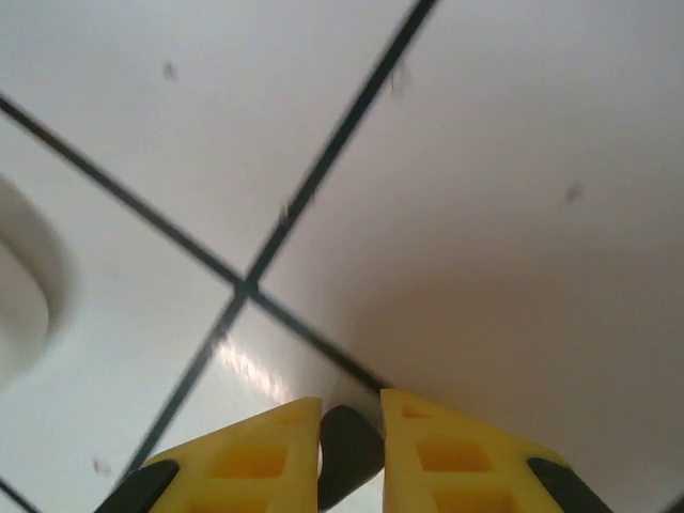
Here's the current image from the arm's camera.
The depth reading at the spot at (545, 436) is 88 mm.
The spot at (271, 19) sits 87 mm from the camera.
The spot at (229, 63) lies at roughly 91 mm from the camera.
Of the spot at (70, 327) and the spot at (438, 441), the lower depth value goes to the spot at (438, 441).
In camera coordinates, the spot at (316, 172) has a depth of 90 mm.
